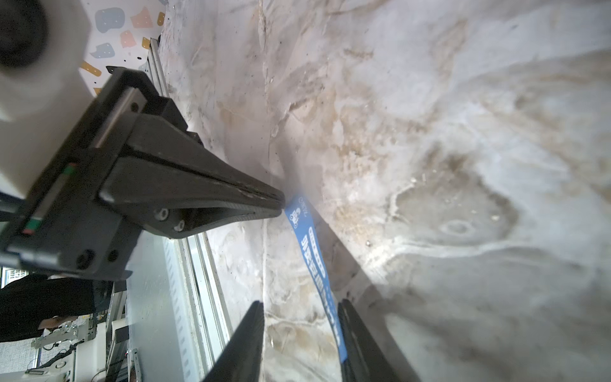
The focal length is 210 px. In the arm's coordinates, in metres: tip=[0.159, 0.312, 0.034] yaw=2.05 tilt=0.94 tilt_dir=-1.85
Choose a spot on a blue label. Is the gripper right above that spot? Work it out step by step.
Blue label: at (298, 210)
Spot straight below the gripper: (326, 301)
Error right in the picture ≈ -0.022 m
Error up in the picture ≈ 0.043 m
Picture right, in the arm's axes = (cos(yaw), sin(yaw)) = (cos(2.05), sin(2.05)) = (-0.461, 0.887)
Picture up, in the arm's axes = (-sin(yaw), cos(yaw)) = (-0.887, -0.461)
Move = error right * picture right + error up * picture up = -0.022 * (-0.461, 0.887) + 0.043 * (-0.887, -0.461) = (-0.028, -0.039) m
Target = tip + move = (0.159, 0.312) + (-0.028, -0.039) = (0.131, 0.273) m
Length of the move = sqrt((-0.028)^2 + (-0.039)^2) = 0.048 m
Lined up (within 0.02 m)? 0.048 >= 0.02, so no
